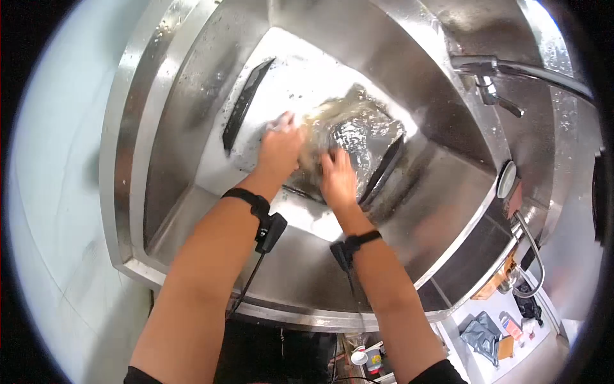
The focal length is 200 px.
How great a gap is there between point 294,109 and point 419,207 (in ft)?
1.559

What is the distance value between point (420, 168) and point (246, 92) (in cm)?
49.3

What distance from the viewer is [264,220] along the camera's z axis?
294mm

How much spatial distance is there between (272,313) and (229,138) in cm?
37.0

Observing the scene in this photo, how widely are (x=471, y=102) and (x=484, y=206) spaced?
227 mm

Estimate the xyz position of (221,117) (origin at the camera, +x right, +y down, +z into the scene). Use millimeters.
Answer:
(-189, -175, 372)

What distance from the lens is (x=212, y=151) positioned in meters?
0.397

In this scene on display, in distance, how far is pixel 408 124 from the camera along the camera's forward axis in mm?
444

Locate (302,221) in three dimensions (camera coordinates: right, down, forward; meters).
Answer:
(-0.018, 0.065, 0.539)

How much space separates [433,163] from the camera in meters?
0.490

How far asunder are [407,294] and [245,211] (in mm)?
275

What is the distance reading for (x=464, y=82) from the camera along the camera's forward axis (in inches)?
6.33

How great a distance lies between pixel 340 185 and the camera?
416 mm

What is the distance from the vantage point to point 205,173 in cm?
40.4

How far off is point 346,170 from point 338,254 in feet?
0.605

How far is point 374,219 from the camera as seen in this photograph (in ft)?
1.913

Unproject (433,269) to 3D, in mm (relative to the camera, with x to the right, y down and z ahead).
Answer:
(266, 150, 336)

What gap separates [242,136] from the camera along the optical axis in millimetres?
407
